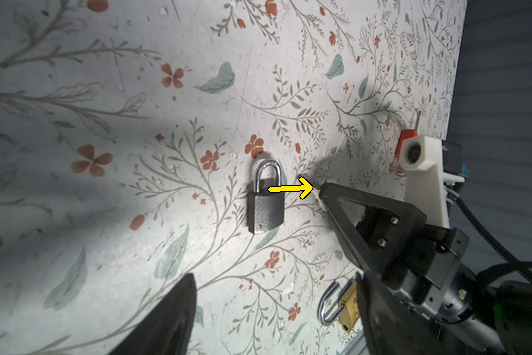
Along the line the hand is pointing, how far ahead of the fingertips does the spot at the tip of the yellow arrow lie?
Approx. 11.6cm.
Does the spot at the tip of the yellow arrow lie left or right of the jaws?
right
